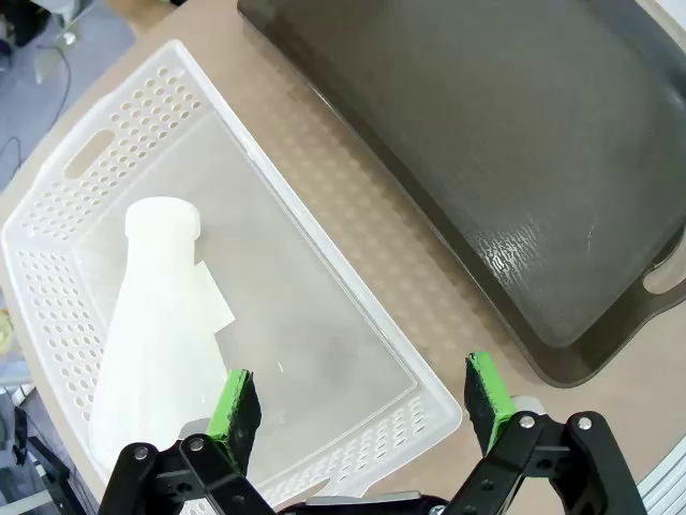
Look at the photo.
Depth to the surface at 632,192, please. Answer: Approx. 225 mm
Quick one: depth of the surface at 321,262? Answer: Approx. 256 mm
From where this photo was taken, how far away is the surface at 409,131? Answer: Approx. 255 mm
